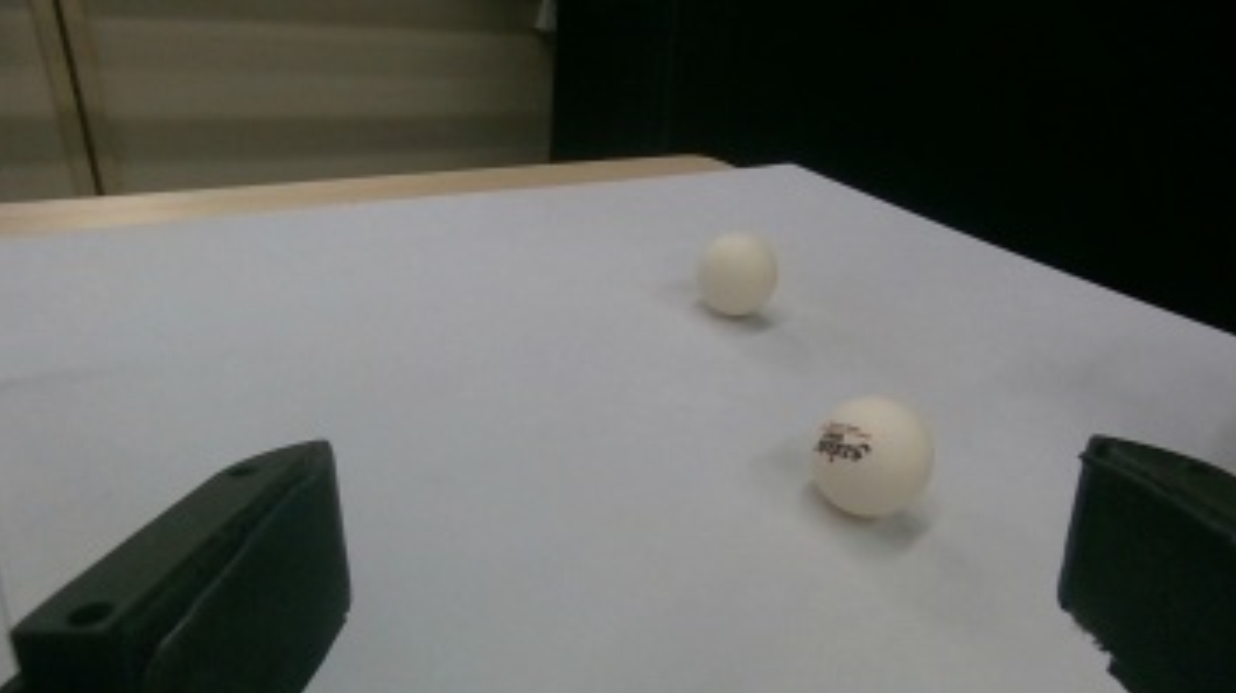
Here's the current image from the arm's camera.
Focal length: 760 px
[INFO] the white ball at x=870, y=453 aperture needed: 0.037 m.
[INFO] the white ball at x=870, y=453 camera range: 0.235 m.
